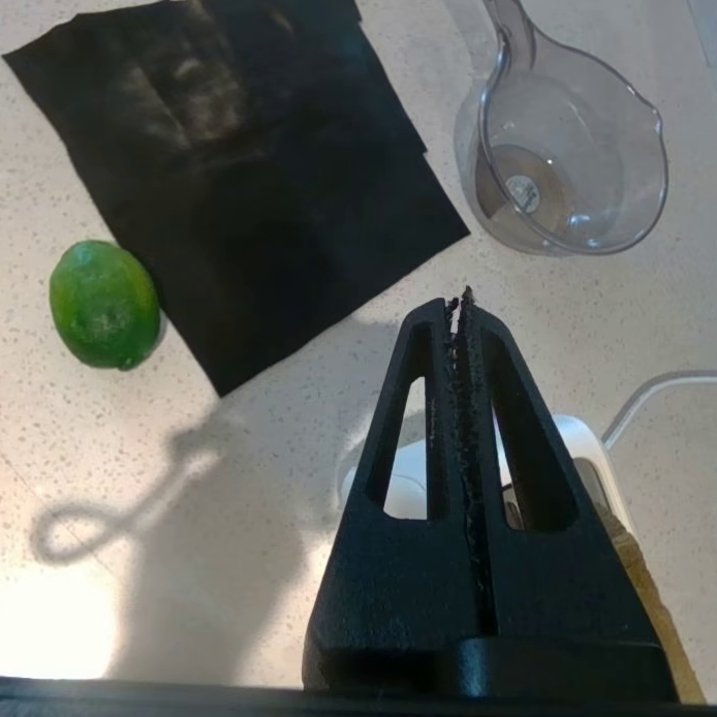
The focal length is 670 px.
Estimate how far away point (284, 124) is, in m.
0.488
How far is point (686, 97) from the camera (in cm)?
67.1
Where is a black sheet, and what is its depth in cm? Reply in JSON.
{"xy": [216, 98], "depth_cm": 47.4}
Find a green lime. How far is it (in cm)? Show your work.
Position in the image: (101, 289)
Edges: (104, 242), (104, 367)
Span in pixels = 367 - 242 = 125 px
Physical span ≈ 7.6 cm
Distance = focal length × physical span / span in pixels = 670 × 7.6 / 125 = 40.7 cm
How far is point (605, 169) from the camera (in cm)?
55.5
